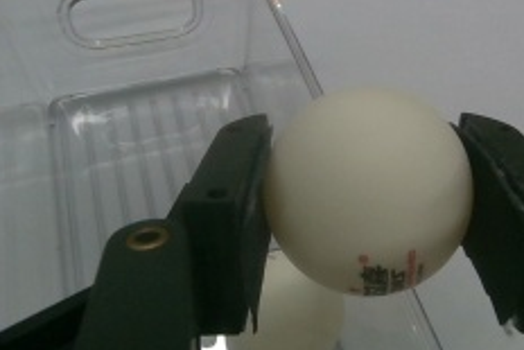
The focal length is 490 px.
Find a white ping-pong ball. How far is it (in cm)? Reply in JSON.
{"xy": [367, 181], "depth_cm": 6.6}
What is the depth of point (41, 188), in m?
0.20
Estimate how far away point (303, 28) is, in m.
0.28
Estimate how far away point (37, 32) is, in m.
0.20
